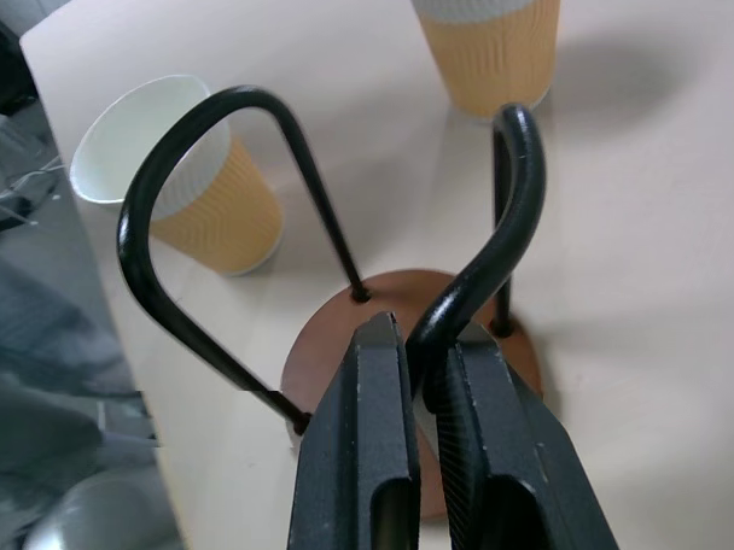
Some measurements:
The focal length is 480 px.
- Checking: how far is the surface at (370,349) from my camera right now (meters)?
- 0.076 meters
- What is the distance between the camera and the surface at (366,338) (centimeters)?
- 8.0 centimeters
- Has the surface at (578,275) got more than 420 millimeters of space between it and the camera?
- no
